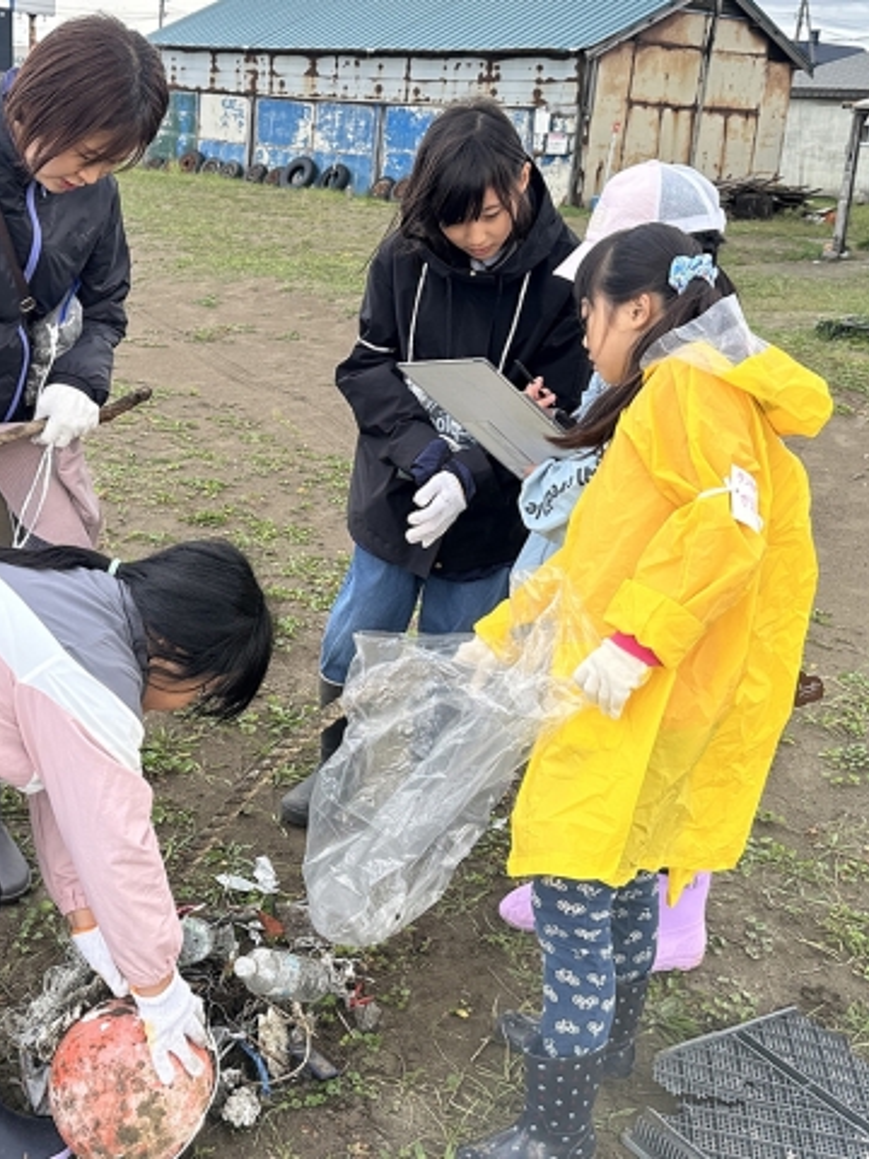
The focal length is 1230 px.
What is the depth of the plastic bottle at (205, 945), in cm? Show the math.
Edges: (181, 947), (239, 947)
Physical span: about 11.4 cm
Apparent span = 239 - 181 = 58 px
Distance = focal length * physical span / apparent span = 1230 * 11.4 / 58 = 241.8 cm
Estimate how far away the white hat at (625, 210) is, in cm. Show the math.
Edges: (556, 270), (726, 218)
Physical span: about 35.3 cm
Apparent span = sqrt((726 - 556)^2 + (270 - 218)^2) = 178 px
Distance = focal length * physical span / apparent span = 1230 * 35.3 / 178 = 243.9 cm
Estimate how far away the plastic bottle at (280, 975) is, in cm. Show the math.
Edges: (232, 969), (339, 985)
Physical span: about 20.8 cm
Apparent span = sqrt((339 - 232)^2 + (985 - 969)^2) = 108 px
Distance = focal length * physical span / apparent span = 1230 * 20.8 / 108 = 236.9 cm
